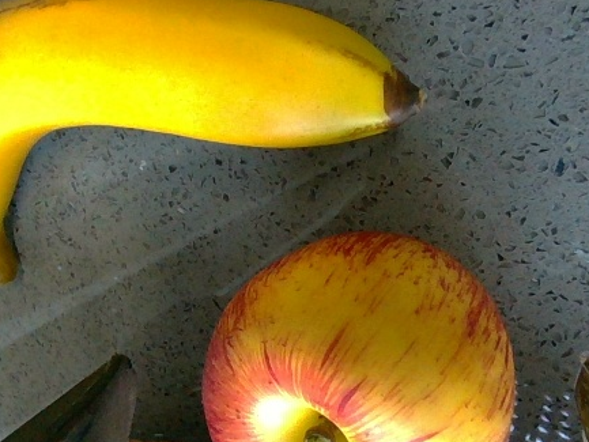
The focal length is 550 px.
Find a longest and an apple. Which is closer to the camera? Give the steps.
Longest: at (203, 65), depth ≈ 12.5 cm
Apple: at (358, 378), depth ≈ 10.2 cm
Comparison: 10.2 < 12.5
Closer: apple
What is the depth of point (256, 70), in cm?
12.3
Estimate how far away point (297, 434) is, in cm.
12.0
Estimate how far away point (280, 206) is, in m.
0.172
